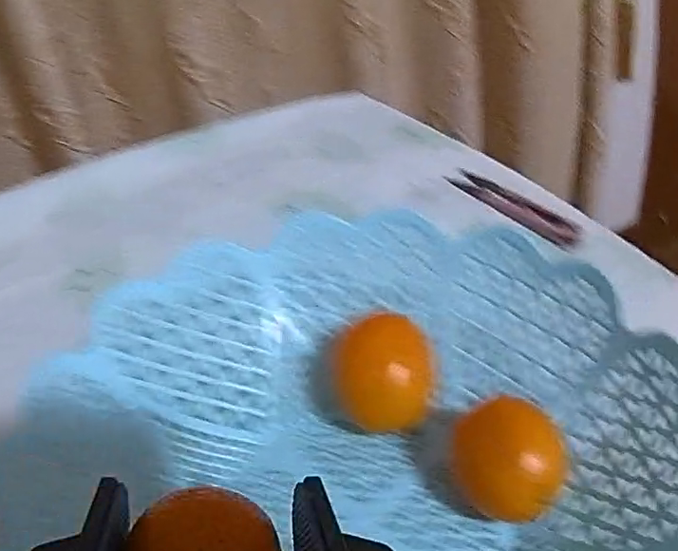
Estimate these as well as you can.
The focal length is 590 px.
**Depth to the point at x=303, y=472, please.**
I'd estimate 19.7 cm.

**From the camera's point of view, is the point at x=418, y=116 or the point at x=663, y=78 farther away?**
The more distant is the point at x=663, y=78.

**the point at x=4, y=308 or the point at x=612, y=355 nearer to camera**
The point at x=612, y=355, I think.

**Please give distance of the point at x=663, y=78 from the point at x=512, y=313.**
Straight line: 135.2 cm.

